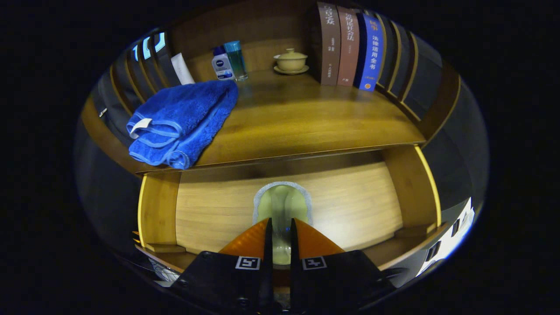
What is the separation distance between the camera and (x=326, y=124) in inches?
7.30

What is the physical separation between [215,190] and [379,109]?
364mm

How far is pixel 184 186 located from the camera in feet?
0.874

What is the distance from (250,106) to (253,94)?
52mm

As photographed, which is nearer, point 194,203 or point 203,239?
point 203,239

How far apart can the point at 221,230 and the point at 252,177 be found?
5.15 inches

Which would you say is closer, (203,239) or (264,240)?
(264,240)

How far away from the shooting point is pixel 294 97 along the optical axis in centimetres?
22.8

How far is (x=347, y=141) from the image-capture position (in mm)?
167

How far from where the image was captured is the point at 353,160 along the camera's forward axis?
0.864ft

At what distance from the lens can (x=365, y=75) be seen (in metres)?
0.201

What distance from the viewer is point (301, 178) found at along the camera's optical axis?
10.01 inches

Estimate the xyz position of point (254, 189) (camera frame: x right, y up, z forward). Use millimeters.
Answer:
(-52, -53, 251)

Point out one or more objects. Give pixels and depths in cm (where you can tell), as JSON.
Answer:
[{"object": "countertop", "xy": [306, 118], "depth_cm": 19.4}, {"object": "white tube", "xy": [183, 69]}, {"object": "white bottle", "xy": [223, 64], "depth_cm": 25.1}, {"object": "saucer", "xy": [291, 71], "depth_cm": 27.2}, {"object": "wooden drawer", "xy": [219, 210], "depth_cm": 23.6}, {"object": "folded blue towel", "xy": [179, 122], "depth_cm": 13.5}]

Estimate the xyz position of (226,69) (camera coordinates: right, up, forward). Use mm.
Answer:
(-144, 274, 265)

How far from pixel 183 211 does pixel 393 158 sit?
1.500 feet

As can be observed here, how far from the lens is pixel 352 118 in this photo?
0.190 meters

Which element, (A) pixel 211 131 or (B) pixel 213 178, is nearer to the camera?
(A) pixel 211 131
